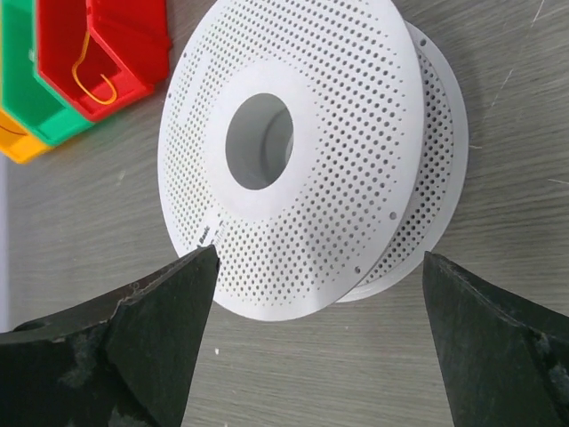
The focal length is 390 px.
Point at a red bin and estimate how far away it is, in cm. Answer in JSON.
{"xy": [102, 42], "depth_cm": 32.7}
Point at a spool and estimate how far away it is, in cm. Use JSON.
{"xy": [277, 89], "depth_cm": 20.8}
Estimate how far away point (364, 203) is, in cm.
17.4
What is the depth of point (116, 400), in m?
0.08
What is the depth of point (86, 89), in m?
0.42
